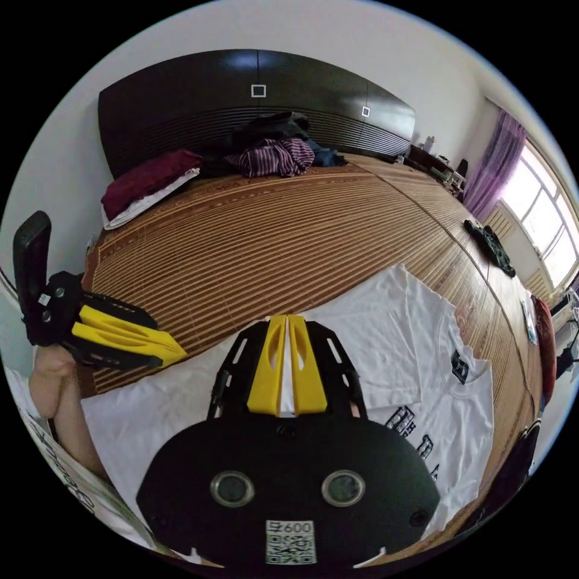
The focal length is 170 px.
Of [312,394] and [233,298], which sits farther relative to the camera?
[233,298]

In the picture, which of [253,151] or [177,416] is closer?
[177,416]

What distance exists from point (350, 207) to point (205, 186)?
476 millimetres

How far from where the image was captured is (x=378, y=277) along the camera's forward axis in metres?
0.315

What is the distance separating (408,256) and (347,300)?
9.86 inches

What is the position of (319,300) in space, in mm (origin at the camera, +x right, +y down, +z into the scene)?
(56, 4, 292)

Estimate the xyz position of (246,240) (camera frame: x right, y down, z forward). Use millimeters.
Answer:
(-85, -121, 344)

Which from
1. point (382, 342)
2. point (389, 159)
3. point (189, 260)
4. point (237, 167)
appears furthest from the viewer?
point (389, 159)

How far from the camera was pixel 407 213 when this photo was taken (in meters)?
0.480

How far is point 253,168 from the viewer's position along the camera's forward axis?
0.491 metres

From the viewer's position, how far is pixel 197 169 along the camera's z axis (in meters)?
0.417

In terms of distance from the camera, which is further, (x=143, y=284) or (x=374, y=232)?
(x=374, y=232)

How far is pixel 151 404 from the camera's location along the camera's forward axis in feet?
0.578

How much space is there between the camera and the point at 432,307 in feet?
0.963

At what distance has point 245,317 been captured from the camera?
0.266m

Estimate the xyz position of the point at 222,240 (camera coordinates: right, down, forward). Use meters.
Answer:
(-0.139, -0.121, 0.338)

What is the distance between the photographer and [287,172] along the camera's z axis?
0.502m

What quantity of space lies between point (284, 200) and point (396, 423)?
0.554 meters

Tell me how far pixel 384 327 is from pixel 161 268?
446 mm

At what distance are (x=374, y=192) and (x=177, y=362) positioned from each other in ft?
2.490

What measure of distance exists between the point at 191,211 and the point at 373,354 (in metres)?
0.533

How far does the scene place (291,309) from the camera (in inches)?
10.99

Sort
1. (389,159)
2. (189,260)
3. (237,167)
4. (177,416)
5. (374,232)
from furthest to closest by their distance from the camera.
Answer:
(389,159) → (237,167) → (374,232) → (189,260) → (177,416)
